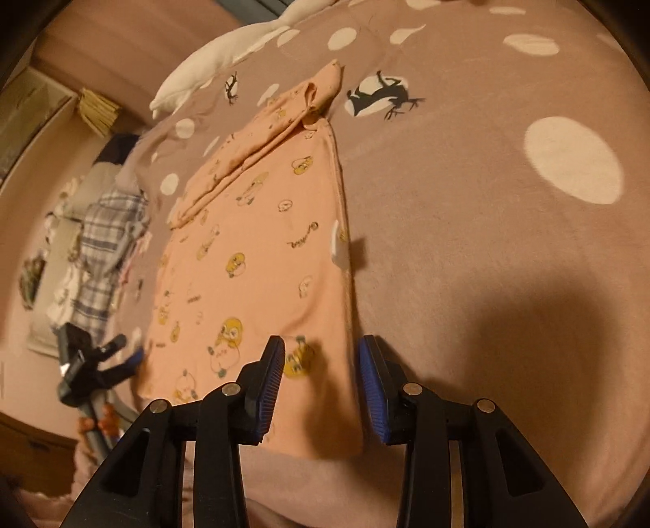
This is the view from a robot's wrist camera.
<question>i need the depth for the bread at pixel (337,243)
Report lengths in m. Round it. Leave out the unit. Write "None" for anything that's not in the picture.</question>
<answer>None</answer>
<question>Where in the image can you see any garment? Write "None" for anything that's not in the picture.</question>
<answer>(260,251)</answer>
